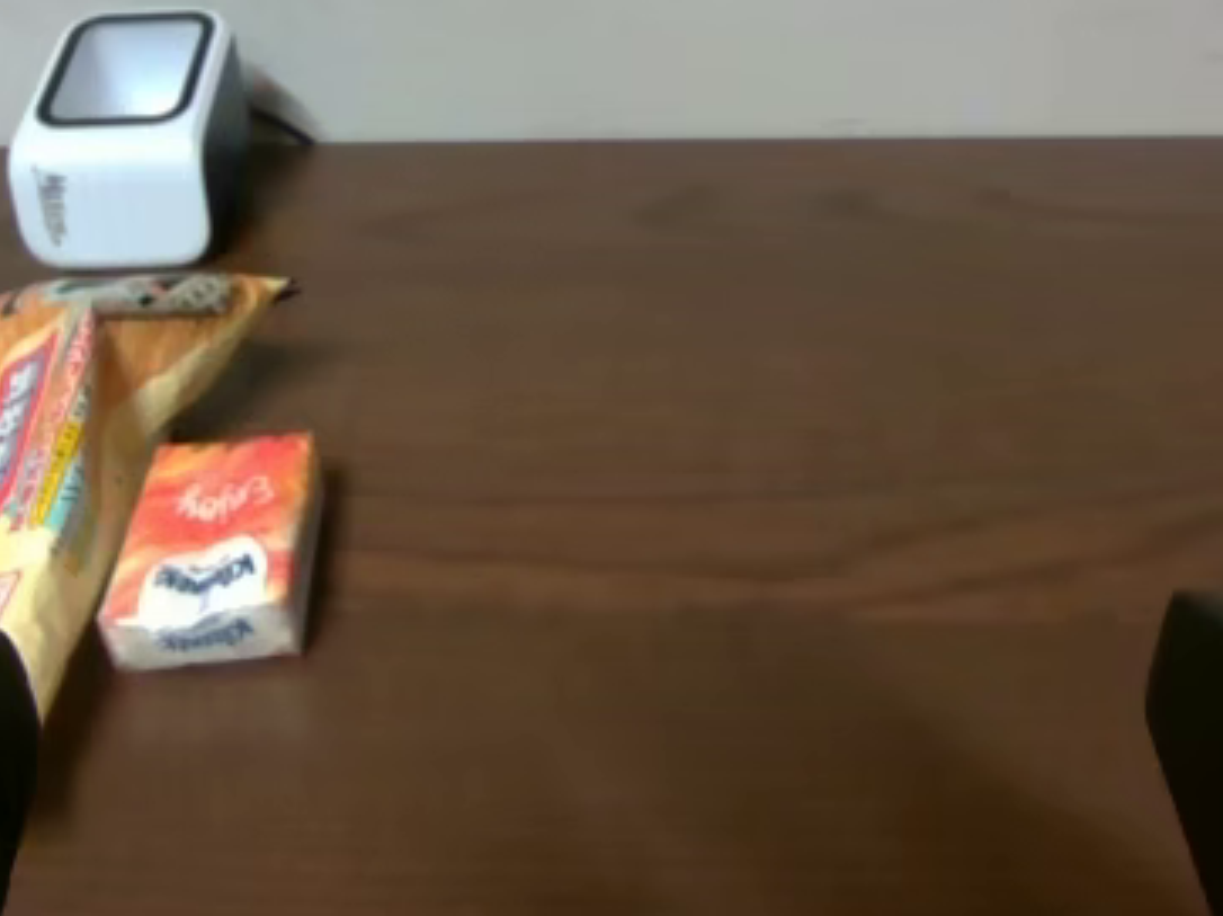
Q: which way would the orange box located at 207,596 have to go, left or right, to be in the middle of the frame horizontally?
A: right
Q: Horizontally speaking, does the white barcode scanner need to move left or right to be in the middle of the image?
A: right
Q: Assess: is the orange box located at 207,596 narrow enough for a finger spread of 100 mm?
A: yes
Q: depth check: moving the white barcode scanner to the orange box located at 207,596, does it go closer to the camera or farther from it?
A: closer
